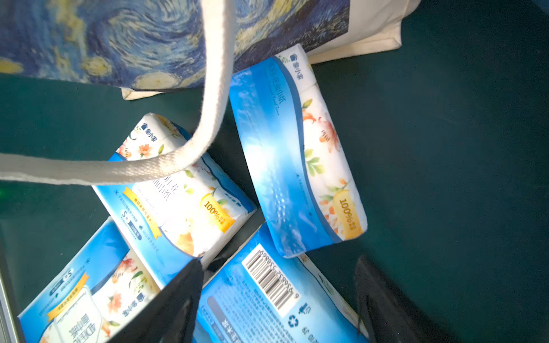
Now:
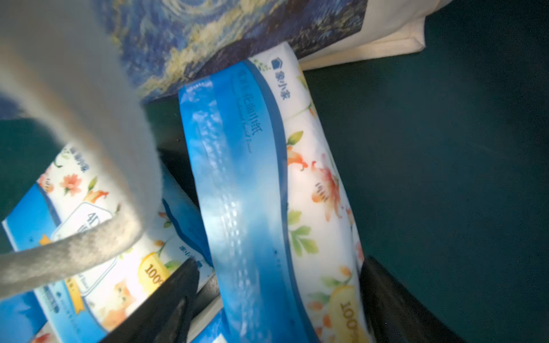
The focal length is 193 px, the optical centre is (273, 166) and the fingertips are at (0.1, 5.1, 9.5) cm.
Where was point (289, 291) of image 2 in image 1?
[308, 196]
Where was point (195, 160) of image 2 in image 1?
[241, 123]
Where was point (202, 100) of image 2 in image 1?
[244, 83]
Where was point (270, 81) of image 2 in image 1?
[290, 68]
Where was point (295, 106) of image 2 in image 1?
[306, 83]
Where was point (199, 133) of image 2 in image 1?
[243, 105]
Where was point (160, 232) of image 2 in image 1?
[211, 182]
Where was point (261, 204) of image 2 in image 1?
[286, 147]
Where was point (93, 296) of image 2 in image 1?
[167, 226]
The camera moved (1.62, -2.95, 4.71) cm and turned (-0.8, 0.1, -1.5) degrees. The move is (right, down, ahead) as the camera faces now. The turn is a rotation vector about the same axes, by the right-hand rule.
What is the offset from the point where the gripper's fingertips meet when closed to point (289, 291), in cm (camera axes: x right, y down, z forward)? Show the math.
In image 1: (308, 196)
Lens distortion: small
With the camera's turn undone = (308, 196) rotated by (0.8, -0.1, 1.5) degrees = (307, 194)
Parallax in y = 194 - 291 = -97 px
Pixels from centre = 194 - 166 = 28 px
Depth = (focal length * move down - pixels from centre * move ahead) / parallax = (193 * (-2.95) - 28 * 4.71) / (-97) = (-569.35 - 131.88) / (-97) = -701.23 / (-97) = 7.2 cm
Right of the camera: about 0.6 cm
Down from the camera: about 4.4 cm
Offset = (right, down, depth) - fingertips = (0.6, 4.4, 7.2) - (0.1, 5.1, 9.5) = (0.5, -0.7, -2.3) cm
Between the fingers? maybe
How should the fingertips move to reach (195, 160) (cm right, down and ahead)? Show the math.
In image 1: (241, 123)
Lens distortion: small
With the camera's turn undone = (241, 123) rotated by (0.8, -0.1, 1.5) degrees = (242, 119)
Parallax in x = 242 - 195 = 47 px
Pixels from centre = 242 - 273 = -31 px
Depth = (focal length * move right - pixels from centre * move ahead) / parallax = (193 * 1.62 - (-31) * 4.71) / 47 = (312.66 - (-146.01)) / 47 = 458.67 / 47 = 9.8 cm
Right of the camera = (x - centre x) * depth / focal length = (195 - 273) * 9.8 / 193 = -4.0 cm
Down from the camera = (y - centre y) * depth / focal length = (160 - 166) * 9.8 / 193 = -0.3 cm
Offset = (right, down, depth) - fingertips = (-4.0, -0.3, 9.8) - (0.1, 5.1, 9.5) = (-4.1, -5.4, 0.3) cm
Between the fingers? no
